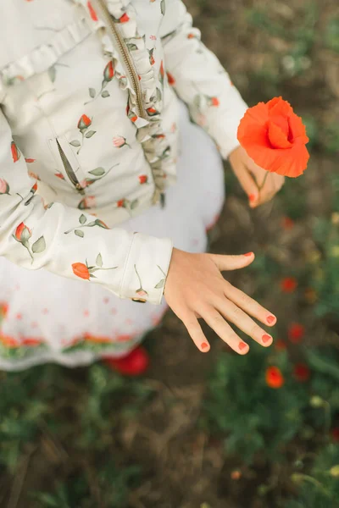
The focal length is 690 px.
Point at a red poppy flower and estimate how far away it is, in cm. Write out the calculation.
Position in the image: (275, 137)
Endpoints: (254, 106), (299, 174)
Span in pixels = √((299 − 254)² + (174 − 106)²) = 82 px
True span ≈ 8.5 cm
Depth = focal length × true span / span in pixels = 690 × 8.5 / 82 = 71.5 cm
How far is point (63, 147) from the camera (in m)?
0.759
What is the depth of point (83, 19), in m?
0.706
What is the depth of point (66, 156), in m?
0.769
